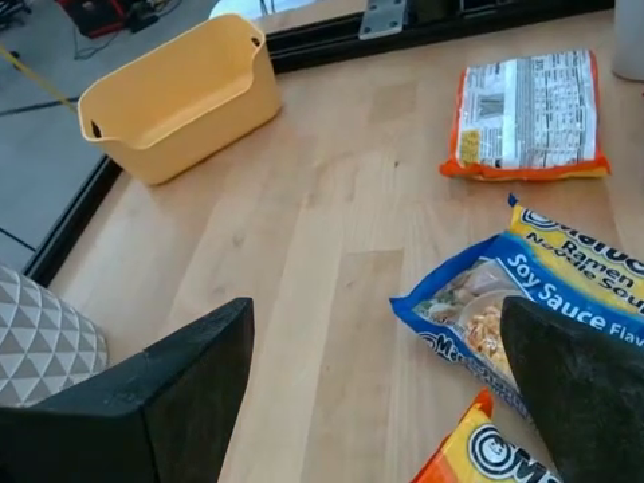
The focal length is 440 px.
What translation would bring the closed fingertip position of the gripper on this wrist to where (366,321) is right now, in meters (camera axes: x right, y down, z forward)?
(0.015, 0.033, 0.181)

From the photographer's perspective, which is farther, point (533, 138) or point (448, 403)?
point (533, 138)

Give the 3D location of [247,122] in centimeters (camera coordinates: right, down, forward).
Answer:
(-7.8, -12.5, 46.2)

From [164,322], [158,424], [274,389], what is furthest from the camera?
[164,322]

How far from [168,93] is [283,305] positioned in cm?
33.6

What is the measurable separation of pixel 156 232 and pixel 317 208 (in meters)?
0.166

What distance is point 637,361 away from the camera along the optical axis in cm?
6.7

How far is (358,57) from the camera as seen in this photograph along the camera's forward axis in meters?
0.502

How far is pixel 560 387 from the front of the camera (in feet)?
0.262

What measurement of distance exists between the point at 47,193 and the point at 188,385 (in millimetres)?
2632

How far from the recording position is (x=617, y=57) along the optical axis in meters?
0.334

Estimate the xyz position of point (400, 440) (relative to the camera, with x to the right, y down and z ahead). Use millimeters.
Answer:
(43, 110, 237)

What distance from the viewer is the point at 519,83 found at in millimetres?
336

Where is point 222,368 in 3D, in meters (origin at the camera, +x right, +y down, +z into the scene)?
(-0.019, 0.025, 0.085)

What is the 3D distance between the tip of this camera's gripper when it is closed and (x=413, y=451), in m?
0.158

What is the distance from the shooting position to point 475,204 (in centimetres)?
31.9

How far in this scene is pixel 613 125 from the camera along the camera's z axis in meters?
0.320

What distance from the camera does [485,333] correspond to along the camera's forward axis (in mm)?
222

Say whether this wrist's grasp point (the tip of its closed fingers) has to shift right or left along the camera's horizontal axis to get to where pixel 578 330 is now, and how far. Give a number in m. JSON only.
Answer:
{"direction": "right", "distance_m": 0.034}

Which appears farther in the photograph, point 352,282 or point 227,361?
point 352,282

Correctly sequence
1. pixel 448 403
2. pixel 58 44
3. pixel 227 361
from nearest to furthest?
pixel 227 361 < pixel 448 403 < pixel 58 44

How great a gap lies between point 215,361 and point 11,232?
2.565 meters

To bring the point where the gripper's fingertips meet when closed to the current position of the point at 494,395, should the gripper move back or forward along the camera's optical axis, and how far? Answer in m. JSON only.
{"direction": "forward", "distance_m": 0.125}

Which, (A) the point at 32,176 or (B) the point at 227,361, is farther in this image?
(A) the point at 32,176

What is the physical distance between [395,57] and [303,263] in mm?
280

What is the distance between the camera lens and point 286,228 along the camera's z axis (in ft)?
1.212

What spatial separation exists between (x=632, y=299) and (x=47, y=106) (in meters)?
3.627
